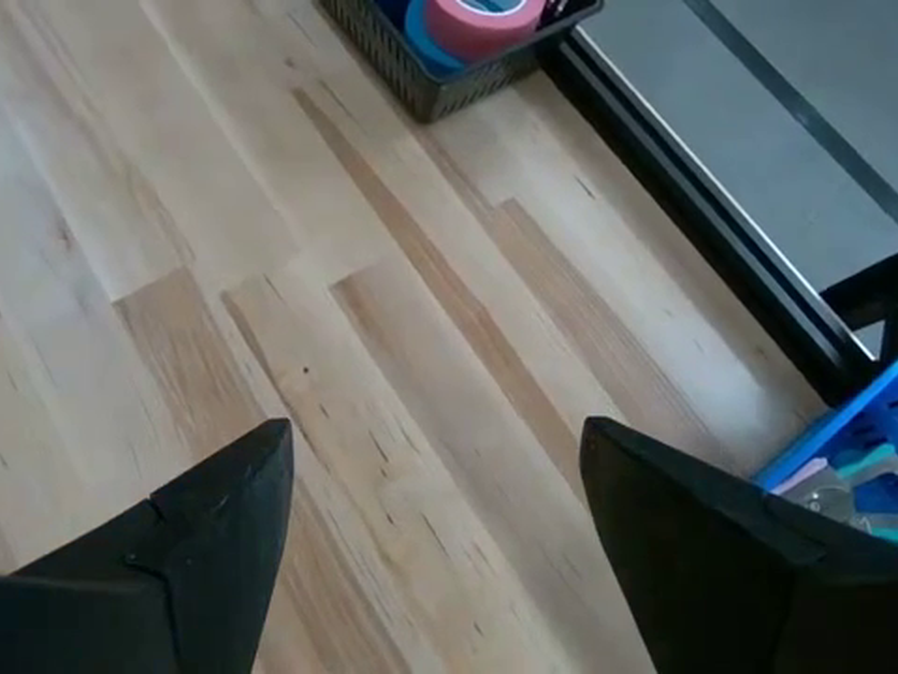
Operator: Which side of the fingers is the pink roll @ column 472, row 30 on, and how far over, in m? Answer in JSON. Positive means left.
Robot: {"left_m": -0.031}
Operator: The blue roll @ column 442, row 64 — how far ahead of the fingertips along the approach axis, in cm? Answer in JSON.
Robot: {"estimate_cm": 25.4}
